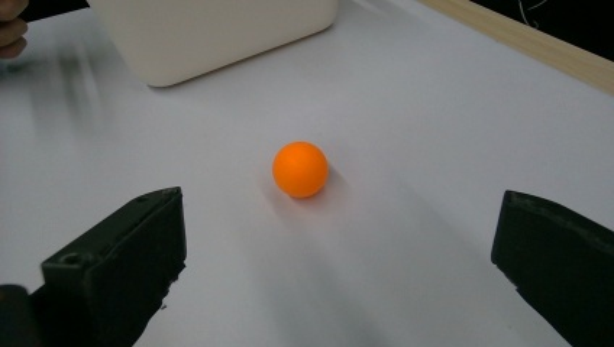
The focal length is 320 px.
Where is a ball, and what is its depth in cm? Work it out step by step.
Pixel: (300, 169)
Edges: (301, 140), (301, 198)
Size in the image = 198 - 140 = 58 px
Actual size ≈ 4.0 cm
Depth = focal length * actual size / size in the image = 320 * 4.0 / 58 = 22.1 cm
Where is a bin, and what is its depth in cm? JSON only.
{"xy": [219, 29], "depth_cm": 30.5}
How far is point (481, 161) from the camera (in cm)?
23.8
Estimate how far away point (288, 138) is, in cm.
27.5
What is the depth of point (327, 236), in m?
0.215
